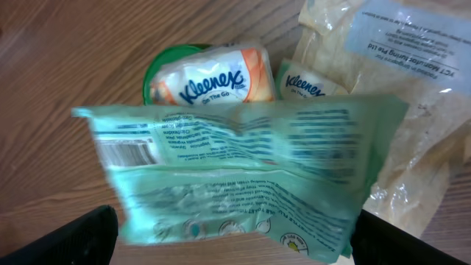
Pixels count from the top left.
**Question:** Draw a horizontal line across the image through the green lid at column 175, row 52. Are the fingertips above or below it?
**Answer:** In the image, the fingertips are below the green lid at column 175, row 52.

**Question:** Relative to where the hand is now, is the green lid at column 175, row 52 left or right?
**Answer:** Going by the photo, left.

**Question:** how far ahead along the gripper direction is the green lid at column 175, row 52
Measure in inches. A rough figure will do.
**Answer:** About 3 in.

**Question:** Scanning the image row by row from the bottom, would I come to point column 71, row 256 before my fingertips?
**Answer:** Yes.

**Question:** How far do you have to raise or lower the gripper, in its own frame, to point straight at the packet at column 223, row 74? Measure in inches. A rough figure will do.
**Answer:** Shift 2 in up.

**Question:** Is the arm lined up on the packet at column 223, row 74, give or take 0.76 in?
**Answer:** no

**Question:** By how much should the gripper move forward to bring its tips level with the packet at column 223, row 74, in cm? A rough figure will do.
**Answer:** About 5 cm, forward only.

